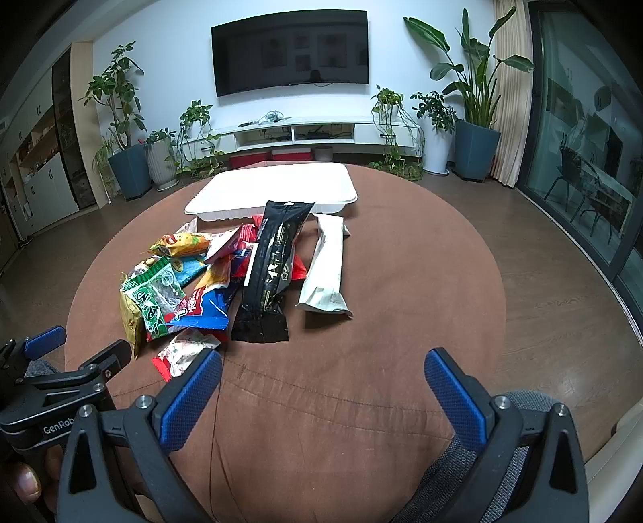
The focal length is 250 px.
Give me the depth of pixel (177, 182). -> 190.7 centimeters
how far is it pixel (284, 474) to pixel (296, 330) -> 11.8 centimeters
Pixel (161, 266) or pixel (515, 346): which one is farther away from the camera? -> pixel (515, 346)
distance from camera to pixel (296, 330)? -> 20.7 centimeters
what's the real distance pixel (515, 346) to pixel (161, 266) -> 105.9 centimeters
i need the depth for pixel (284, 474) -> 12.1 centimeters
